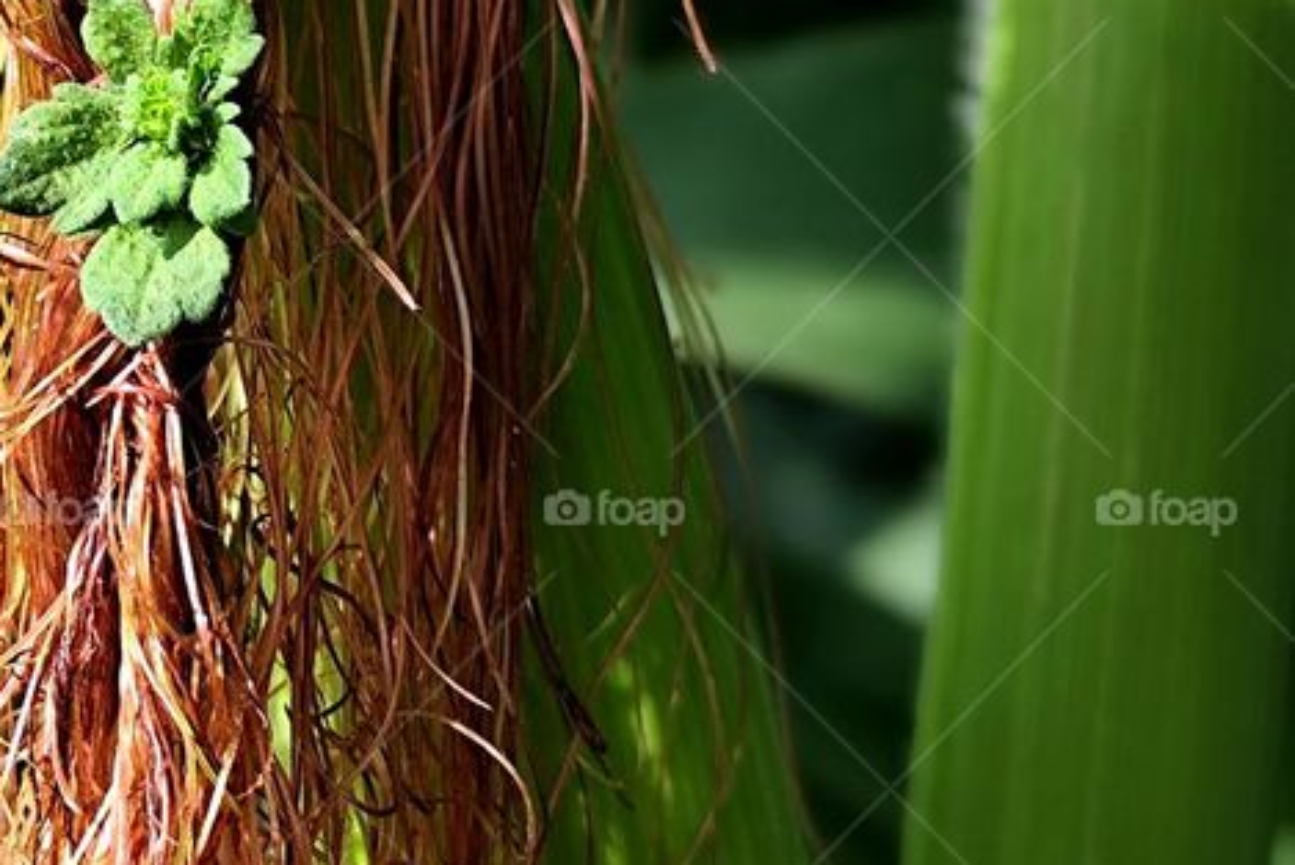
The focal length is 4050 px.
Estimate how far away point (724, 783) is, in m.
0.279
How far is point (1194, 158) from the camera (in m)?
0.295
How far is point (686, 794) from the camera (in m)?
0.279
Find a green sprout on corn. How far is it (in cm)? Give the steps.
Pixel: (144, 158)
Opposite edges: (122, 344), (178, 6)
Apparent size = √((178 − 122)² + (344 − 6)²) = 343 px
Physical size ≈ 2.1 cm
Distance = focal length × physical size / apparent size = 4050 × 2.1 / 343 = 24.8 cm
